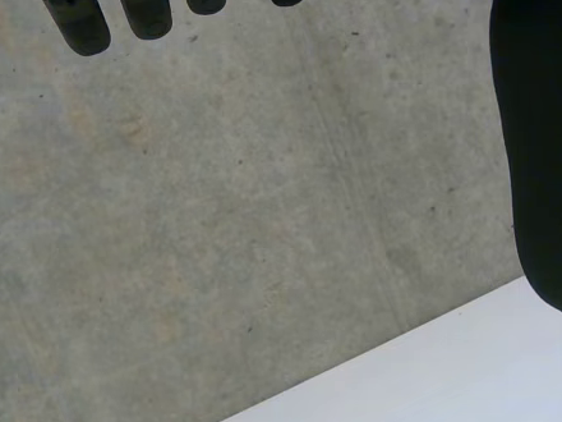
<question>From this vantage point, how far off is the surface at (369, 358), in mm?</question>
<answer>around 705 millimetres</answer>
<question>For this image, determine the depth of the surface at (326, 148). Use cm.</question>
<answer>around 69.0 centimetres</answer>
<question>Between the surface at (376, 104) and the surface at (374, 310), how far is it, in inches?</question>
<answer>around 11.6 inches</answer>
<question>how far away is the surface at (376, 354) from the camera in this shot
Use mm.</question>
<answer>around 705 millimetres</answer>
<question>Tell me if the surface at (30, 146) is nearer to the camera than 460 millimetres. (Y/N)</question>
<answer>N</answer>
